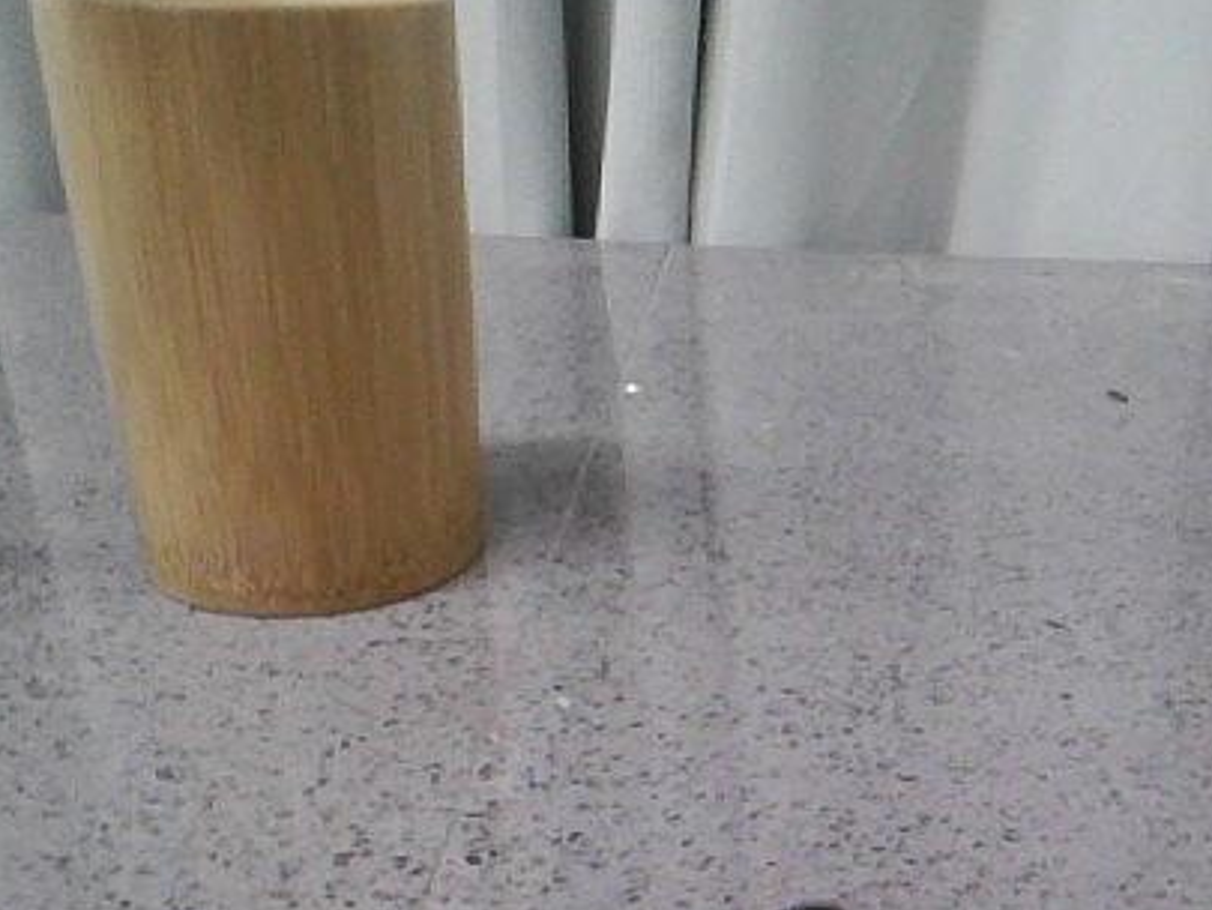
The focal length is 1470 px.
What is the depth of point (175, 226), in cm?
28.9
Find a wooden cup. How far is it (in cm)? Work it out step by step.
Pixel: (258, 121)
Edges: (91, 301), (468, 278)
Apparent size = √((468 − 91)² + (301 − 278)²) = 378 px
Physical size ≈ 7.7 cm
Distance from the camera = focal length × physical size ÷ apparent size = 1470 × 7.7 ÷ 378 = 29.9 cm
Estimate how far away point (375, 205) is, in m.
0.30
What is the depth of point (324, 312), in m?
0.30
